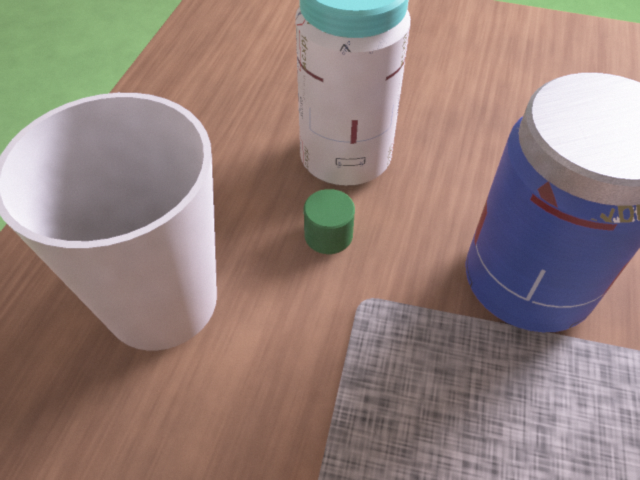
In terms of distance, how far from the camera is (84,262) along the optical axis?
0.725ft

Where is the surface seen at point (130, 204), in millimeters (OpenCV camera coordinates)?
(-99, -18, 305)

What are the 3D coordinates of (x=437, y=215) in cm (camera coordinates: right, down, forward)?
(7.2, -1.5, 36.1)

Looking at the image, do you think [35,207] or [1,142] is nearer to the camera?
[35,207]

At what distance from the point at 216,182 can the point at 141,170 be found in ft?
0.290

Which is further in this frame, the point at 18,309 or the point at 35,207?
the point at 18,309

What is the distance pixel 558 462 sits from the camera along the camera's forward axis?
27.0cm

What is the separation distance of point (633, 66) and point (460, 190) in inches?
7.77

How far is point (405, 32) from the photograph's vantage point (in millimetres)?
299

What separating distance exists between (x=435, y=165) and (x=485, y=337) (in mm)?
127

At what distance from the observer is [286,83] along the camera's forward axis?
43.6cm

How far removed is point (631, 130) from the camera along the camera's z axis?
233mm

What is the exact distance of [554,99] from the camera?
24.4 cm

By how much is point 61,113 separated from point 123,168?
0.136 feet

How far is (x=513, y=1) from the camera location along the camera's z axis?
184.8 centimetres

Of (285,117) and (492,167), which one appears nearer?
(492,167)

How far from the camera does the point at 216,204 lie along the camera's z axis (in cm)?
36.6
